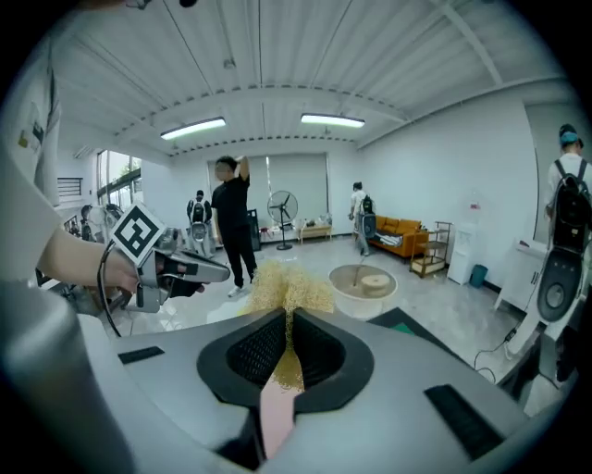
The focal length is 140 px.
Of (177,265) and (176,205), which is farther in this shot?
(176,205)

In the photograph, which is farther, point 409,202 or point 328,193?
point 328,193

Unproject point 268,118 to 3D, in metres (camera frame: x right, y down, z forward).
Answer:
(-0.516, -2.318, 2.220)

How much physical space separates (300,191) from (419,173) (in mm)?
2789

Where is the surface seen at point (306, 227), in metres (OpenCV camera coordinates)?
(0.288, -0.269, 3.514)

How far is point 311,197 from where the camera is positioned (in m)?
3.752

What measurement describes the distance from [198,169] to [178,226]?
161.3 cm

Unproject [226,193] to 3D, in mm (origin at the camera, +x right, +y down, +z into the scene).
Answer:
(-723, -471, 1344)

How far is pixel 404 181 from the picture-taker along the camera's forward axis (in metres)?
2.405

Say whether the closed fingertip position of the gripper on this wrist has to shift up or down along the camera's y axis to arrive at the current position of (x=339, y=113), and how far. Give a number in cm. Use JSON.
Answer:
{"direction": "up", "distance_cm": 244.6}

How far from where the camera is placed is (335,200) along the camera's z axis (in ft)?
12.341

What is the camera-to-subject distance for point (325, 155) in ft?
11.498

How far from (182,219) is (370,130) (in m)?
5.311

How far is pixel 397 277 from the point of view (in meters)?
1.748

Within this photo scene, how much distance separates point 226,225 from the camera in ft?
4.670

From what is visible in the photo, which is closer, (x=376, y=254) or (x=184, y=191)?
(x=376, y=254)

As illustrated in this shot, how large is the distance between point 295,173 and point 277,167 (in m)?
0.517

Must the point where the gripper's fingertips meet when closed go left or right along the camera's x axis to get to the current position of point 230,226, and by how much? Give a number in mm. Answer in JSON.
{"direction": "left", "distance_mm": 684}

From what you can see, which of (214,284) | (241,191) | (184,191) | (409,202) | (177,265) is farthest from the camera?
(184,191)

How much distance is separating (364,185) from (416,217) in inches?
71.24

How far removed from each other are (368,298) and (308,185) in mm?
3344

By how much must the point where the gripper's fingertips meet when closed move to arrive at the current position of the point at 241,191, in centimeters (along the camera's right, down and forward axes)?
(-55.9, -55.0, 128.6)

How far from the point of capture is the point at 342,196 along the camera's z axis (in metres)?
3.760

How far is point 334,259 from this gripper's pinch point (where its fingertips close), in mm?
2579

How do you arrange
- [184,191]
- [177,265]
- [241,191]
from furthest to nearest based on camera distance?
[184,191] > [241,191] > [177,265]

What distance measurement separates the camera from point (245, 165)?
49.22 inches

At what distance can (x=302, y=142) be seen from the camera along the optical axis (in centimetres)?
323.4
